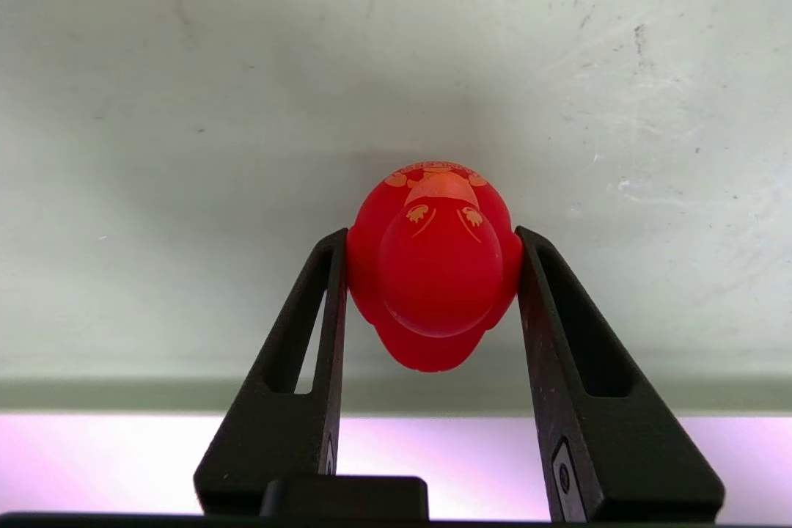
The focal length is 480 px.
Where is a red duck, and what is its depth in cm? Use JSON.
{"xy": [435, 267], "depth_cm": 10.7}
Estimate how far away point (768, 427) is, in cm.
17.1
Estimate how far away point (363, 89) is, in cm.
12.3
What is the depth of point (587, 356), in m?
0.097
